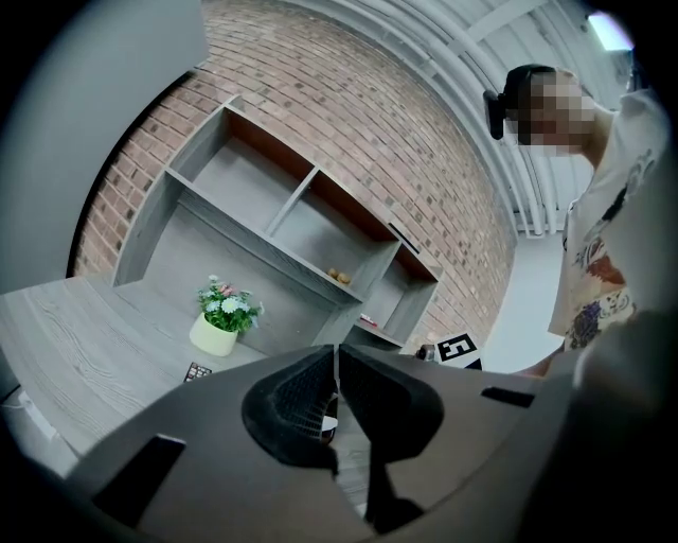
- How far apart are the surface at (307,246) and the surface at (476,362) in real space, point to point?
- 47.9 centimetres
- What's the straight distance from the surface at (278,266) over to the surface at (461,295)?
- 102.9 centimetres
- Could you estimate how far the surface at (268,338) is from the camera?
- 48.5 centimetres
